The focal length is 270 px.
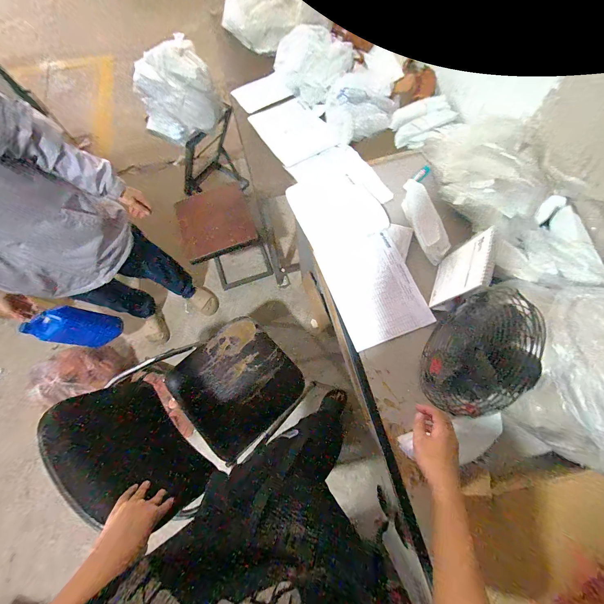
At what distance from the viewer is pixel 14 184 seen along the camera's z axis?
2.047 feet

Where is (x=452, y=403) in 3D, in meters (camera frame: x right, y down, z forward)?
(0.252, 0.170, 0.452)

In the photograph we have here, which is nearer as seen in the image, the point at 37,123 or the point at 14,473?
the point at 37,123

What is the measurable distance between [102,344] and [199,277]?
0.590 metres

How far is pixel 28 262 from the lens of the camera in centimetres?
70.5

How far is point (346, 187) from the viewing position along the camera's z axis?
81.6cm

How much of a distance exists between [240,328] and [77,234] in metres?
0.567

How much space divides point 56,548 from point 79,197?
1.698 meters

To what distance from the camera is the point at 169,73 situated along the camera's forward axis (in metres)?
1.112

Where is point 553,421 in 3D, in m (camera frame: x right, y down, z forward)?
(0.455, 0.217, 0.490)

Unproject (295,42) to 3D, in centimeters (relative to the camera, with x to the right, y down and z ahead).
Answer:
(-2.4, -94.0, 98.0)

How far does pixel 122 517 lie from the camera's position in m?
0.463

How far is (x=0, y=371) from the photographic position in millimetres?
1498

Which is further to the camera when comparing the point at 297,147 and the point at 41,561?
the point at 41,561

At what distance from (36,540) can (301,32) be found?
8.202ft

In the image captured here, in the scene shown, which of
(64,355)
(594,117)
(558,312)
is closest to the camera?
(558,312)

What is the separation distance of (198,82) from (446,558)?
1.587 meters

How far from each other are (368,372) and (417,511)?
28.8 cm

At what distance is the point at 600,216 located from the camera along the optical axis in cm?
60.5

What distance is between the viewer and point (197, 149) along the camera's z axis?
1.521 m

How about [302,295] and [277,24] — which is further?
[302,295]

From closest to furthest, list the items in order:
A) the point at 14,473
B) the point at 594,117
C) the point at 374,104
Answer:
the point at 594,117 < the point at 374,104 < the point at 14,473

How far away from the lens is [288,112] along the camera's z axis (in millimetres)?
976
